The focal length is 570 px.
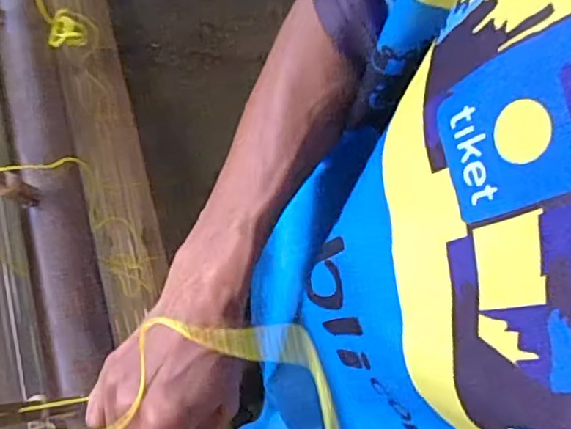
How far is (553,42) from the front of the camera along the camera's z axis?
190 millimetres

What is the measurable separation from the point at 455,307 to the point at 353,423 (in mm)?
133

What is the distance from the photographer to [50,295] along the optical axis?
0.360 meters

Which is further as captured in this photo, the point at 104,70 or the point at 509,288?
the point at 104,70

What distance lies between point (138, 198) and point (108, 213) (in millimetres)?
78

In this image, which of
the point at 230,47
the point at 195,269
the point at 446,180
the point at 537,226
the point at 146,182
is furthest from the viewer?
the point at 230,47

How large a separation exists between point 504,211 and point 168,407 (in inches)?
6.76

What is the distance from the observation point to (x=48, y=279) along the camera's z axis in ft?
1.193

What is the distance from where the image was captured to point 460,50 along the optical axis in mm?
226

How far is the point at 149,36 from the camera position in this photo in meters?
1.420

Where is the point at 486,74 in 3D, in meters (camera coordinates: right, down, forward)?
(0.066, -0.047, 0.210)

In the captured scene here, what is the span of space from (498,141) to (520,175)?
1.4cm

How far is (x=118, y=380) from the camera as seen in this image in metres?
0.284

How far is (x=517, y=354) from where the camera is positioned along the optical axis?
0.191 m

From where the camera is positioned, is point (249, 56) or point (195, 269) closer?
point (195, 269)

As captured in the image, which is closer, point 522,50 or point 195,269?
point 522,50

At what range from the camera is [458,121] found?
221 millimetres

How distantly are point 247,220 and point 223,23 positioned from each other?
1296 mm

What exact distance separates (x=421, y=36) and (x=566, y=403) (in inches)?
7.37

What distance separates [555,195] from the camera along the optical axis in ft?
0.622

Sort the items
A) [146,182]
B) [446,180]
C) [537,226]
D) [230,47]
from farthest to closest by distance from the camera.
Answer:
[230,47] → [146,182] → [446,180] → [537,226]

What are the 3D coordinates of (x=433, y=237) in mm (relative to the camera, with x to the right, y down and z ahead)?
(56, 10, 232)

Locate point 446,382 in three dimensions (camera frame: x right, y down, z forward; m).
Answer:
(0.059, 0.064, 0.222)
